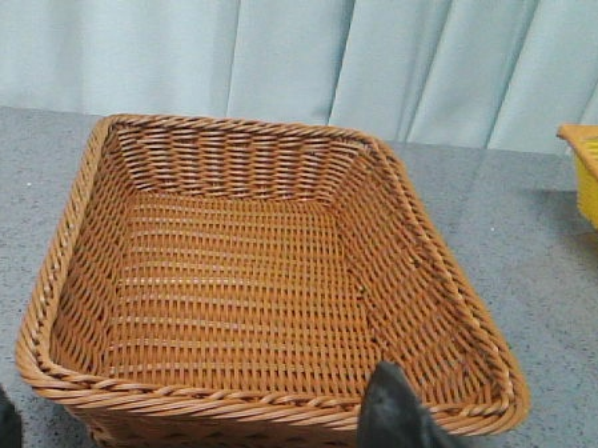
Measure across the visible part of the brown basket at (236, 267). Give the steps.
Physical span ≈ 24.5 cm
Opposite edges: (38, 279), (473, 290)
Apparent span = √((473 − 38)² + (290 − 279)²) = 435 px
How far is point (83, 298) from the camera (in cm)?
38.2
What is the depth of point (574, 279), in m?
0.54
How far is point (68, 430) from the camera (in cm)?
35.1
